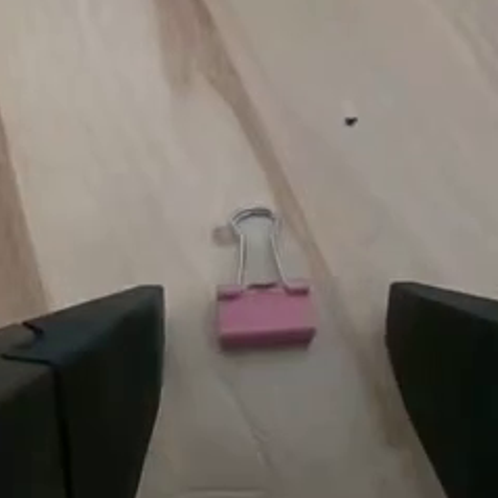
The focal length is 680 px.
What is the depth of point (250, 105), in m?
0.13
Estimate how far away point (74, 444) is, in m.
0.06
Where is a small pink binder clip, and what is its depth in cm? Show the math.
Location: (264, 310)
Edges: (266, 208), (266, 346)
Size in the image = 346 - 208 = 138 px
Physical size ≈ 2.5 cm
Depth = focal length * physical size / size in the image = 680 * 2.5 / 138 = 12.3 cm
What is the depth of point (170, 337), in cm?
11.3
